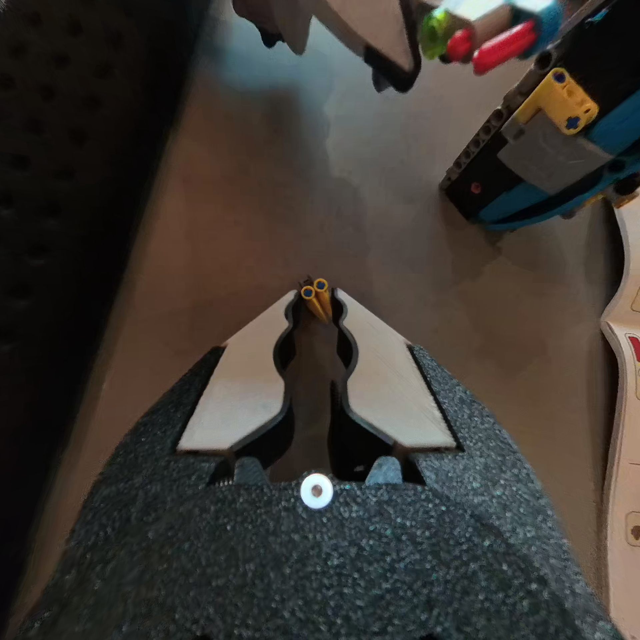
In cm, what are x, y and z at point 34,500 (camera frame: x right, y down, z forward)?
(-13.9, 8.8, 13.1)

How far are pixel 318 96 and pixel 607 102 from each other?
0.502 feet

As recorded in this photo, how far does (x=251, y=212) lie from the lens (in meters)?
0.168

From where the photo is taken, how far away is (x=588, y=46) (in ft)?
0.300

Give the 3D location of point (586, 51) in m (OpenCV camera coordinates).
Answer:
(0.092, -0.092, 0.092)

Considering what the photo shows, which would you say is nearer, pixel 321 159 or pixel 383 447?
pixel 383 447

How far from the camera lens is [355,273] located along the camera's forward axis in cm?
16.7

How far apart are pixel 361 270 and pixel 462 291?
0.065 metres

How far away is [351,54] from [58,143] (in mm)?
191

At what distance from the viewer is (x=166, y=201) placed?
6.48 inches

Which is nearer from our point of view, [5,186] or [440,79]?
[5,186]

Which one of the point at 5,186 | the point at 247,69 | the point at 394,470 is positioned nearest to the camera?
the point at 394,470

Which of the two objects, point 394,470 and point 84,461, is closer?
point 394,470

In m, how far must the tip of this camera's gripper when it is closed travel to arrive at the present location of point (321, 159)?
0.093

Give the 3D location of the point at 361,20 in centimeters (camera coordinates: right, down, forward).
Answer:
(1.1, -7.7, 6.9)

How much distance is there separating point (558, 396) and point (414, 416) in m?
0.155

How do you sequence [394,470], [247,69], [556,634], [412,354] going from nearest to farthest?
[556,634] → [394,470] → [412,354] → [247,69]

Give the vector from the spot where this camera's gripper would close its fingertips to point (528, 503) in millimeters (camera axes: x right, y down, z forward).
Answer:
(42, 52, -99)

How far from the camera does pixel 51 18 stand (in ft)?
0.496

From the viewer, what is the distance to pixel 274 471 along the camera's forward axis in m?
0.148

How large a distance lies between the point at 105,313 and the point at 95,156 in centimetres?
8.4

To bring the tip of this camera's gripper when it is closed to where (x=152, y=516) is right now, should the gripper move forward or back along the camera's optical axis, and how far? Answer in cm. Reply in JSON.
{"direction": "back", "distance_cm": 10.1}

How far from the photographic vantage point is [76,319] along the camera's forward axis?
0.454 ft

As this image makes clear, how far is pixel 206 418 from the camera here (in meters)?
0.069

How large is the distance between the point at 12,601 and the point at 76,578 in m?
0.165

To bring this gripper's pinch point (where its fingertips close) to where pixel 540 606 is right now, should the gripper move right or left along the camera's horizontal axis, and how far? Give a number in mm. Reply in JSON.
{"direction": "right", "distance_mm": 33}

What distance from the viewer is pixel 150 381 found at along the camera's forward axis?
0.150 m
